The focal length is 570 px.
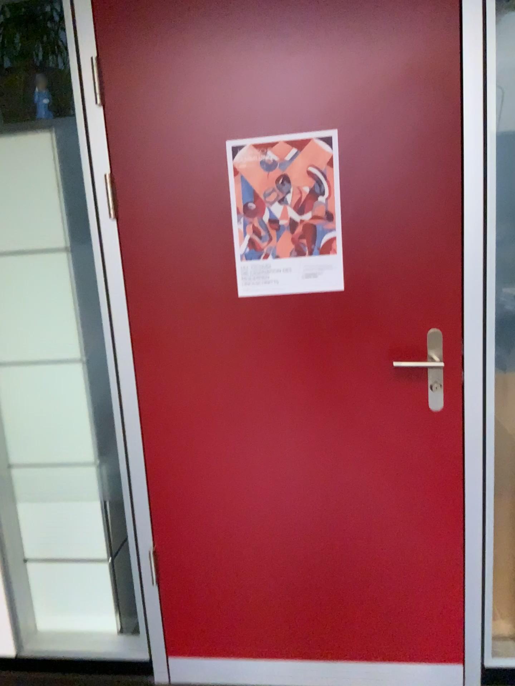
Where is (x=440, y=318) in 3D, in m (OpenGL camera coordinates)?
(0.50, 0.05, -1.56)

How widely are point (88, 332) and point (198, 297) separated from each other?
1.41ft

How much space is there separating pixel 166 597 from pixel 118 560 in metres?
0.27

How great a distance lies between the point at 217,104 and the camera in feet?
5.02

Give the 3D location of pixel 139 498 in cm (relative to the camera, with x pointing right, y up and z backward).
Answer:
(-36, -50, -177)

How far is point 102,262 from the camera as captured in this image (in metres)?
1.65

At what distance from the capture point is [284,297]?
5.26ft

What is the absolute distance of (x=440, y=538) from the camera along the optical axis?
1.68 metres

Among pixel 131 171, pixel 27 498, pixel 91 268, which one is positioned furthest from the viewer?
pixel 27 498

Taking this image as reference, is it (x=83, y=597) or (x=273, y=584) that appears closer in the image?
(x=273, y=584)

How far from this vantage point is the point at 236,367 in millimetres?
1663

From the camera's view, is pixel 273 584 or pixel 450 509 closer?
pixel 450 509

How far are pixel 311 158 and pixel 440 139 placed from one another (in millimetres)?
332

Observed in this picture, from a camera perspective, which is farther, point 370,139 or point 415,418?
point 415,418

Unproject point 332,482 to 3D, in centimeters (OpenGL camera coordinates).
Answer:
(22, -43, -169)

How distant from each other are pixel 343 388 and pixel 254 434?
29 cm

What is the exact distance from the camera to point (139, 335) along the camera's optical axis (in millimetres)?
1679

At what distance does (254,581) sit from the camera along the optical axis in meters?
1.78

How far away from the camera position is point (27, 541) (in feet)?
6.50

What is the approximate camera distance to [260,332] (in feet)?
5.36

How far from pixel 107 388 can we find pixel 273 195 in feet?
2.63

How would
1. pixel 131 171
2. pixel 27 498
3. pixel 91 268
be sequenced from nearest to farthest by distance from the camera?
pixel 131 171
pixel 91 268
pixel 27 498

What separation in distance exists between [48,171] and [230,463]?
1036mm
